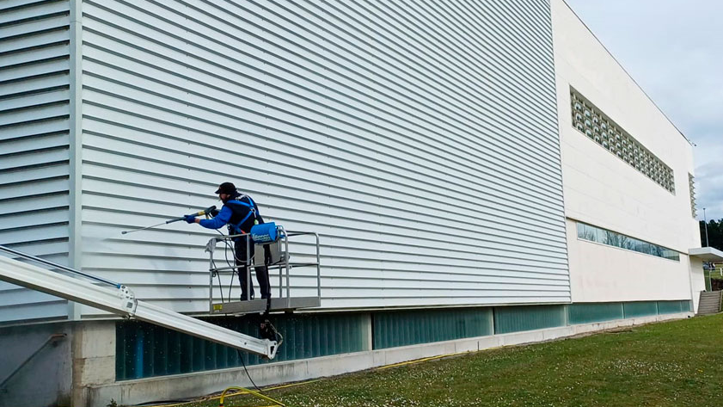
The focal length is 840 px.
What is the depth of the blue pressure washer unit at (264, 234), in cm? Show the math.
Edges: (249, 233), (278, 233)
Real size ≈ 36.4 cm
Size in the image = 278 - 249 = 29 px
Depth = focal length · real size / size in the image = 840 · 36.4 / 29 = 1054.3 cm
